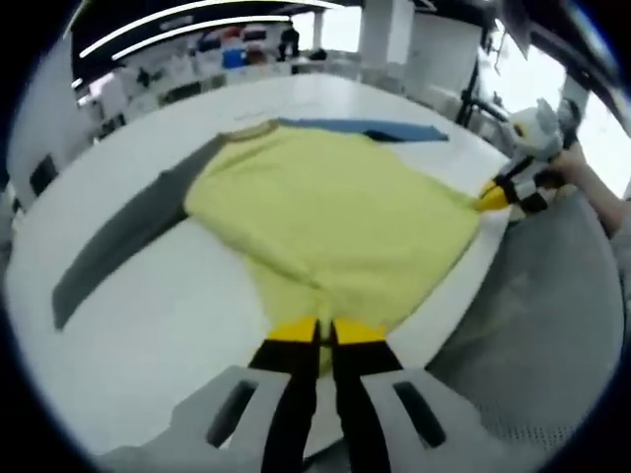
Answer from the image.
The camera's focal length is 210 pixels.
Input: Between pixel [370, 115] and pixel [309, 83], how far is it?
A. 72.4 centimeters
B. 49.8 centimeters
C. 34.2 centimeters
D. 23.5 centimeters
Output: B
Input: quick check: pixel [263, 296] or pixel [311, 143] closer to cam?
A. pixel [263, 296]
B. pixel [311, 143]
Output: A
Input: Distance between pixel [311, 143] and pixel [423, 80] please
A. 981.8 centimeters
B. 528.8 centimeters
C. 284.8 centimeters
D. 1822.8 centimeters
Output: B
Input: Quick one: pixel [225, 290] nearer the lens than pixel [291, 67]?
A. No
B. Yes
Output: B
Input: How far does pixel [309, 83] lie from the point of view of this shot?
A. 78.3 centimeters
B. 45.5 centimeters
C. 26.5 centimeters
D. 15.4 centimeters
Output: A
